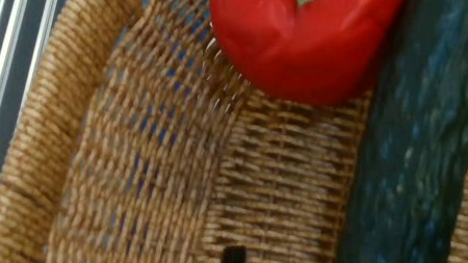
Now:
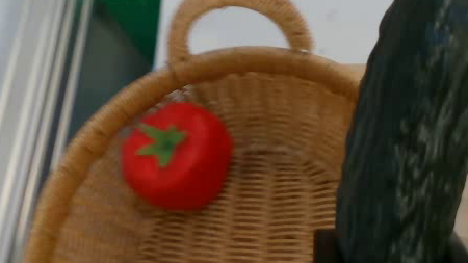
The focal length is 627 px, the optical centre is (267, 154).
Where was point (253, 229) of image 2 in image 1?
hidden
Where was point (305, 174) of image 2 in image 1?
out of view
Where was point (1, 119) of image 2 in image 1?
out of view
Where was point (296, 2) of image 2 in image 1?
out of view
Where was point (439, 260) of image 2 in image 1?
moved
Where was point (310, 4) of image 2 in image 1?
out of view
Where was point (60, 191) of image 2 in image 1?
[88, 36]
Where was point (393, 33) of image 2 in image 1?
moved
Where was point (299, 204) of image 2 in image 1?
out of view
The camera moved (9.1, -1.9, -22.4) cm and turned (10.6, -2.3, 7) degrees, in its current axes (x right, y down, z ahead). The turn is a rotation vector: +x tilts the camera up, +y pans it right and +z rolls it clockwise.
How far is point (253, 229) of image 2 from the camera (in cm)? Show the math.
Same point in image 1: hidden, so can't triangulate
Depth ≈ 45.9 cm
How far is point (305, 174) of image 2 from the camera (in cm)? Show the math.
Same point in image 1: out of view, so can't triangulate
Depth ≈ 46.7 cm
